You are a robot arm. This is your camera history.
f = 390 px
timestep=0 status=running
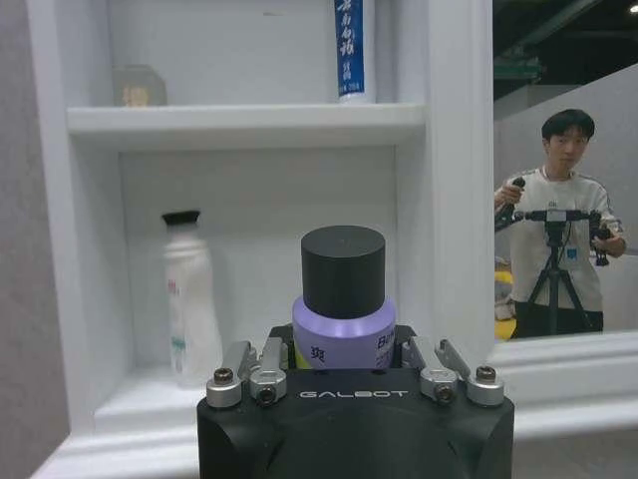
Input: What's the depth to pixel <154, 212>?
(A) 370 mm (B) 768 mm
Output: A
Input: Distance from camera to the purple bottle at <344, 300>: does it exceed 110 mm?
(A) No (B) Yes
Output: B
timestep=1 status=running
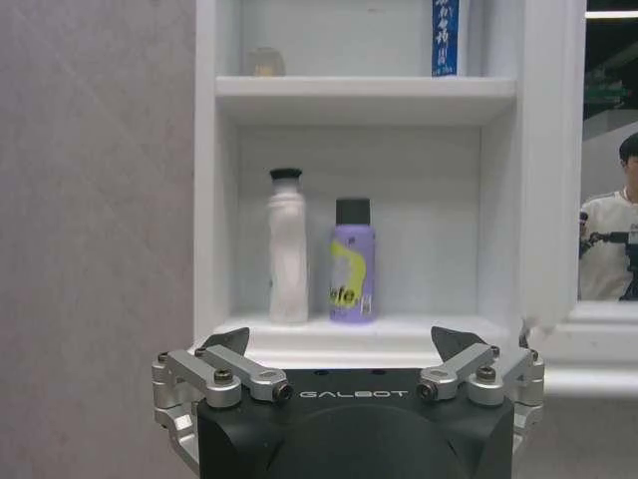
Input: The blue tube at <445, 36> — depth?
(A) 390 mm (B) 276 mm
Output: A
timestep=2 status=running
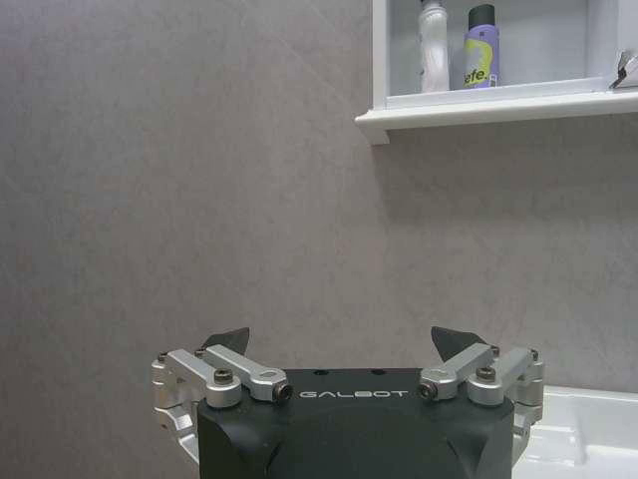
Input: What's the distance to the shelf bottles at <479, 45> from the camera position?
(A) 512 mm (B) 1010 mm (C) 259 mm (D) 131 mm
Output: A
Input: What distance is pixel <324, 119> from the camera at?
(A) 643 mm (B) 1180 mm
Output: A
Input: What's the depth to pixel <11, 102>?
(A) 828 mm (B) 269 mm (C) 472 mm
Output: A
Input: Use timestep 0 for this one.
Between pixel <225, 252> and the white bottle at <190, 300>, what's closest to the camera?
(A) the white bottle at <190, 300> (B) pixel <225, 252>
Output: A
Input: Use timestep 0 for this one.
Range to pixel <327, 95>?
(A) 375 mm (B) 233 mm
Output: A
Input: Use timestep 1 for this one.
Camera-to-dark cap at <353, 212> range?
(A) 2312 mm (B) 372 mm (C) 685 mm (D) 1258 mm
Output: B
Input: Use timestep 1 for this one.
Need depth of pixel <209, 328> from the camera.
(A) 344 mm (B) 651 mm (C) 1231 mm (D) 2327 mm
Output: A
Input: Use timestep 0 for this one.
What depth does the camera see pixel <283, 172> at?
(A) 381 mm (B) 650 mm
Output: A
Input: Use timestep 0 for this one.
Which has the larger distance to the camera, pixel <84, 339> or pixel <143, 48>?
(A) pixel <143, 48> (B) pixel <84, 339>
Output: A
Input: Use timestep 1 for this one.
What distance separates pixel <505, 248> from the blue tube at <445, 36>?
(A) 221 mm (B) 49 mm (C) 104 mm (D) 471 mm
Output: A
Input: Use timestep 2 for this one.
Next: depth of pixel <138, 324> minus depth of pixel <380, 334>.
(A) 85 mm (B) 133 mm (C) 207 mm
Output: B
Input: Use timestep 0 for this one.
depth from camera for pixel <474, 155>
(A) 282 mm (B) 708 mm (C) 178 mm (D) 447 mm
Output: A
